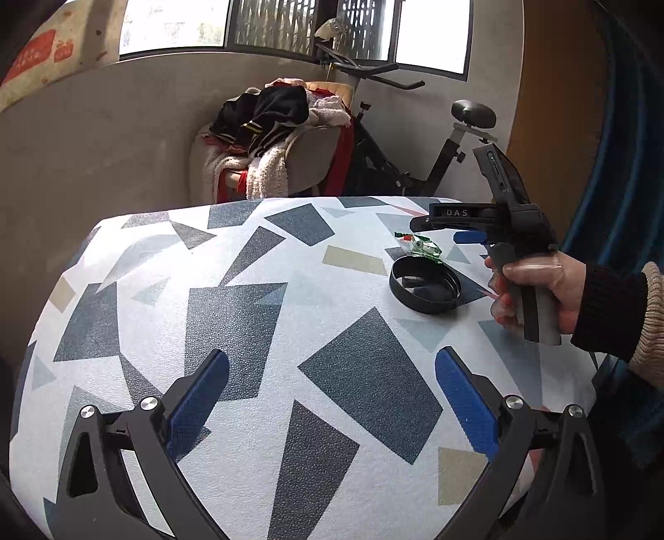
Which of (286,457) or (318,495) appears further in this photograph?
(286,457)

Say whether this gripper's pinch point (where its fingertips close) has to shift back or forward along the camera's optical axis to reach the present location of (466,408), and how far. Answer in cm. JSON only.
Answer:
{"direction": "back", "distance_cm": 5.2}

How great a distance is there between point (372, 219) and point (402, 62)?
1424 millimetres

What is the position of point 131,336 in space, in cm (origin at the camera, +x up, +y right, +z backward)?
(-6.3, -20.9, -20.4)

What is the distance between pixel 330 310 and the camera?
0.885 ft

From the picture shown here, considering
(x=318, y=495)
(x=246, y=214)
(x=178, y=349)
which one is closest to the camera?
(x=318, y=495)

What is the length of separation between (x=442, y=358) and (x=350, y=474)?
0.114 metres

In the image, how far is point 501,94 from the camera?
79.3cm

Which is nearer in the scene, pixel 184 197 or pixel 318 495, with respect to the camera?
pixel 318 495

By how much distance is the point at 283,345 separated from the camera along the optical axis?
0.228 m

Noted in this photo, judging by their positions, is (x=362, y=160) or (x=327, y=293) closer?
(x=327, y=293)

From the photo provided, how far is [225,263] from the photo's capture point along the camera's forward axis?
0.318 meters

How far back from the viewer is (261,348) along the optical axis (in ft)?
0.730

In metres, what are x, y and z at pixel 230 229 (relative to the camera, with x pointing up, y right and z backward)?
(0.076, -0.162, -0.389)

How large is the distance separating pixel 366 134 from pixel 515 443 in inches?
50.97

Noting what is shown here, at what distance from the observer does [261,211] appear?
45.3cm

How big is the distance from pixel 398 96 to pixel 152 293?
1.458 metres

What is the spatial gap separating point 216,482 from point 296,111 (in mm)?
872

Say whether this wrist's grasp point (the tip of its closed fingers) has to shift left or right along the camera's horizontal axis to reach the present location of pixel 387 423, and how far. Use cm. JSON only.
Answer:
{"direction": "right", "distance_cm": 4.6}

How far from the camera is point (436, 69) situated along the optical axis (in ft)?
3.315

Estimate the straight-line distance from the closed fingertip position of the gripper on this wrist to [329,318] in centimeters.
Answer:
13.0

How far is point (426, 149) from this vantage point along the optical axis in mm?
1172

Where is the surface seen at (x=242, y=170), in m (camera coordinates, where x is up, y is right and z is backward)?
(0.378, -0.313, -0.826)

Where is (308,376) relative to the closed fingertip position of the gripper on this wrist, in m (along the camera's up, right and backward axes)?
(-0.050, -0.018, -0.075)

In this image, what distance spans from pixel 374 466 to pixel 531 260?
22.3cm

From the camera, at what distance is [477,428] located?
0.220 feet

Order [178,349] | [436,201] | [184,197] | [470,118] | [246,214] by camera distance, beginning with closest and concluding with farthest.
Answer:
[178,349] < [246,214] < [436,201] < [470,118] < [184,197]
